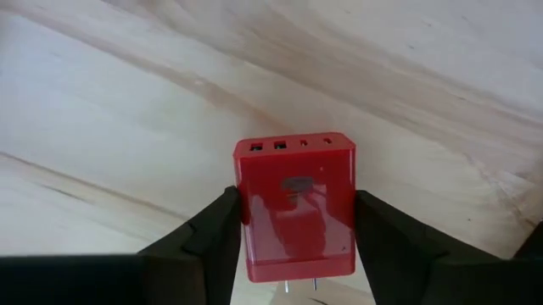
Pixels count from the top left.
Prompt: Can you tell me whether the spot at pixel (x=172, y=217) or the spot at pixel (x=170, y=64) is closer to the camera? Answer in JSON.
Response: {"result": "spot at pixel (x=170, y=64)"}

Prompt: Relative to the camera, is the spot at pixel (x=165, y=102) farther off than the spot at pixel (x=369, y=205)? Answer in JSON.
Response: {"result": true}

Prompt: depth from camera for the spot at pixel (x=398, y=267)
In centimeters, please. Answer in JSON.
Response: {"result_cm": 7.0}

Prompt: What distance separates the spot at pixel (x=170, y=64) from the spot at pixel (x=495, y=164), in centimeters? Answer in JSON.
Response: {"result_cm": 15.2}

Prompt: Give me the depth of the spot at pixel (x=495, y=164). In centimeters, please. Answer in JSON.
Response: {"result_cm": 12.6}

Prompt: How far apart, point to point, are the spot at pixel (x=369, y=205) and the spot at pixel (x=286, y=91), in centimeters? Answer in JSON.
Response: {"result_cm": 5.7}

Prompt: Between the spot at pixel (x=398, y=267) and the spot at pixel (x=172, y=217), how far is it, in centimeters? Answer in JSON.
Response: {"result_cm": 10.2}

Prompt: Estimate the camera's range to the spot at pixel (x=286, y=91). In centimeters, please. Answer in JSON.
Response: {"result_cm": 11.6}

